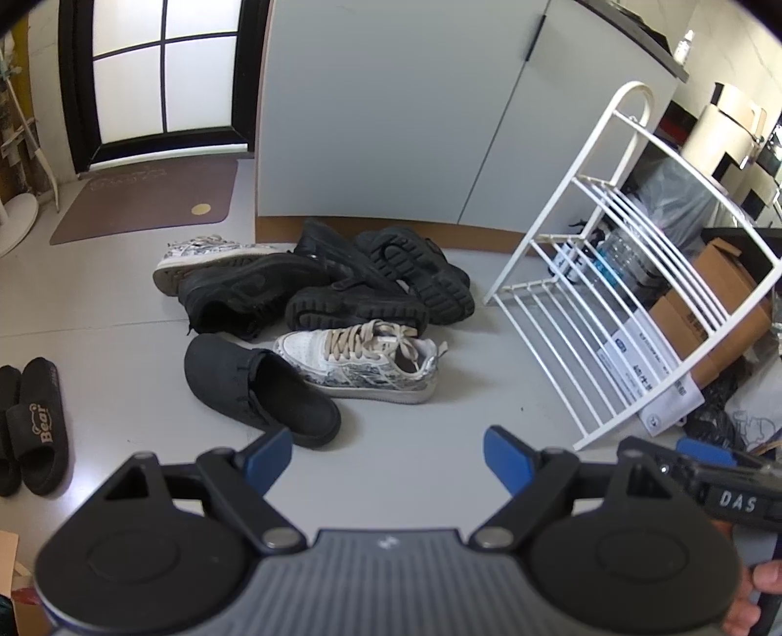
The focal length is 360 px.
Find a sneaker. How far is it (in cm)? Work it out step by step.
Pixel: (362, 362)
Edge pixels: (357, 399), (362, 324)
Apparent size = √((362 − 357)² + (399 − 324)²) = 75 px
True size ≈ 13.1 cm
Distance from the camera = focal length × true size / apparent size = 360 × 13.1 / 75 = 62.9 cm
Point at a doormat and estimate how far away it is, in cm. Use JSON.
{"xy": [147, 201], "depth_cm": 82.8}
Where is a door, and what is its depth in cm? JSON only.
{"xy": [162, 74], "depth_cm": 71.0}
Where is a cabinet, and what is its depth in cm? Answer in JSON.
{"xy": [391, 108], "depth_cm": 58.2}
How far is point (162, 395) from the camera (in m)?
0.54
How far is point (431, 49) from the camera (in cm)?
48.4
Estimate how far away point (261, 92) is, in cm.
49.9
